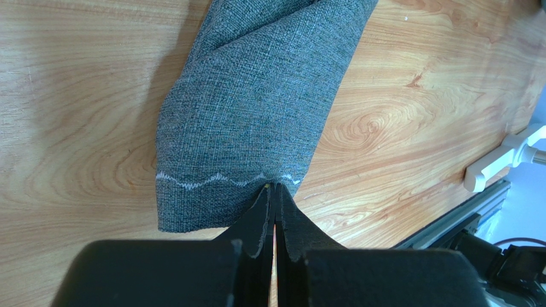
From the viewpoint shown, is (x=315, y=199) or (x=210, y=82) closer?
(x=210, y=82)

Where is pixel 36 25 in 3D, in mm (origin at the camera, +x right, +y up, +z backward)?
(-81, 44, -92)

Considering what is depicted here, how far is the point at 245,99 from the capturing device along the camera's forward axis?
0.382ft

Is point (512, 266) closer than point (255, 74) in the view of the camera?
No

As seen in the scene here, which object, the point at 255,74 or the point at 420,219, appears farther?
the point at 420,219

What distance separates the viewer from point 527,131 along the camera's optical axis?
0.559 meters

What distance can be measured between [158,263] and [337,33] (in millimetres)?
134

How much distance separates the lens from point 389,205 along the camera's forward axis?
11.84 inches

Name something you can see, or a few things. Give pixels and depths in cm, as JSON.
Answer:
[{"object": "pale stitching", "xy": [210, 179], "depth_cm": 11.3}]

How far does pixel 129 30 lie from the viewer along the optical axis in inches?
4.27

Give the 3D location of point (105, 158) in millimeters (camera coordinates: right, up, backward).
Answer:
(-74, -1, -118)

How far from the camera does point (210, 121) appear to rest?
110mm

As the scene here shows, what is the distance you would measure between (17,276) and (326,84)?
0.533 feet

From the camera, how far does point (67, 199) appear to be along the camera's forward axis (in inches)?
4.51

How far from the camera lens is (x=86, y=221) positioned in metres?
0.122

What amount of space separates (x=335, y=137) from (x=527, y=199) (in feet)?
2.400

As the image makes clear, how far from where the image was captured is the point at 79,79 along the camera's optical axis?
10.4cm

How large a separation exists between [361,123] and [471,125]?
0.252m
